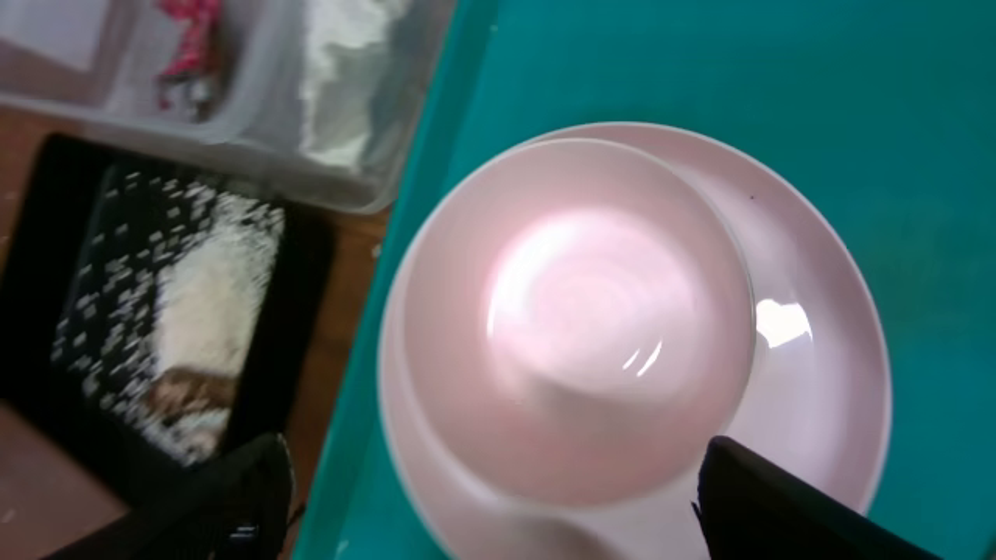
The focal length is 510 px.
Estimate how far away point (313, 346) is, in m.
0.280
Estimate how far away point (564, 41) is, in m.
0.237
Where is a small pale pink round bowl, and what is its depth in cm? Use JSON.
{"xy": [576, 308], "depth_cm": 20.8}
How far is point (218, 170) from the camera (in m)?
0.322
